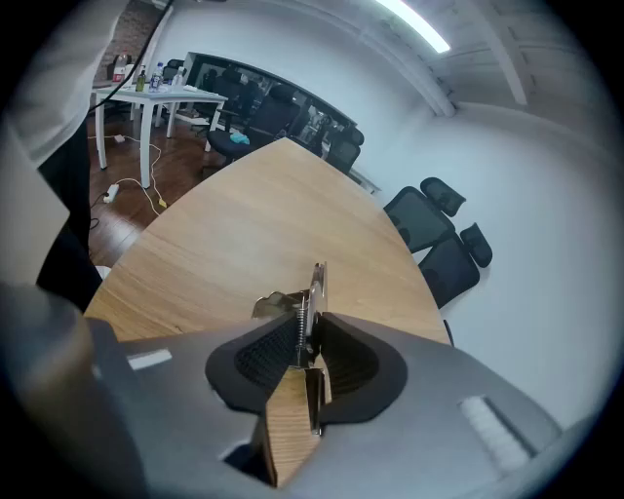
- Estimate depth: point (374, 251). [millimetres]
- 345mm from the camera.
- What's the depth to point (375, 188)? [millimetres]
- 1504mm.
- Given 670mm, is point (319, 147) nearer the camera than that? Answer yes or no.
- no
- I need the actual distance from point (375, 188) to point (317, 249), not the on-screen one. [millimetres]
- ~1611mm
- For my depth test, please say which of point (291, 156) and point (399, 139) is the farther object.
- Point (399, 139).
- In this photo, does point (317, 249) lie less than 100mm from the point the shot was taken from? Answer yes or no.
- no
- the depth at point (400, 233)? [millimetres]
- I'd say 734mm.
